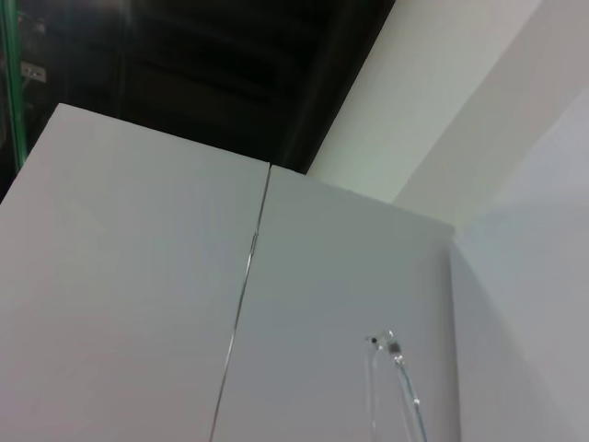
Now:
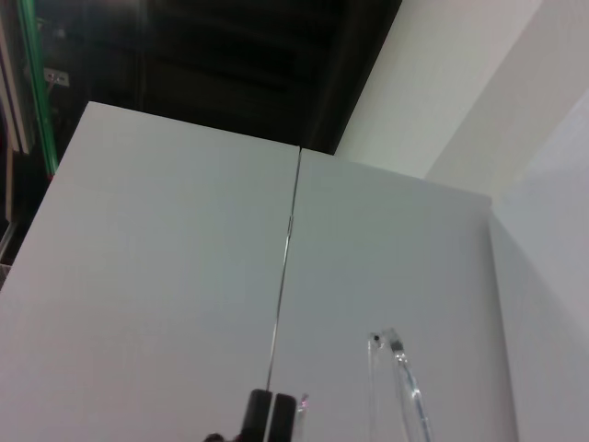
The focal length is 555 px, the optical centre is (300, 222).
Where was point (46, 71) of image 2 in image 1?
[23, 65]
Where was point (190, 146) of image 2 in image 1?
[160, 156]
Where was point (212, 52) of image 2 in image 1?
[193, 58]
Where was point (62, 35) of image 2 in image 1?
[42, 30]
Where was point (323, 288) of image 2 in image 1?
[283, 307]
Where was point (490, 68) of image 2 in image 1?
[462, 98]
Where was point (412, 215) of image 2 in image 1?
[376, 238]
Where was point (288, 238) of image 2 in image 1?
[251, 255]
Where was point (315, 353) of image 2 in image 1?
[270, 371]
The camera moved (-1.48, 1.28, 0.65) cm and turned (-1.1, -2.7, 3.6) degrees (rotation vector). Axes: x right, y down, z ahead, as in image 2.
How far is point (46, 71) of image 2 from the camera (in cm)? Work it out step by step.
Same point in image 1: (23, 65)
Lens distortion: small
Corrected for the turn = (23, 65) rotated by (1.1, 2.7, -3.6) degrees = (44, 74)
Shift in y = 74 - 71 = 3 px, too small to triangulate
Depth by eye ≈ 387.5 cm
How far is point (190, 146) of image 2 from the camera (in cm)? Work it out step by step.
Same point in image 1: (160, 156)
Lens distortion: small
Corrected for the turn = (160, 156) rotated by (1.1, 2.7, -3.6) degrees = (183, 154)
Shift in y = 154 - 146 = 8 px, too small to triangulate
Depth by eye ≈ 98.8 cm
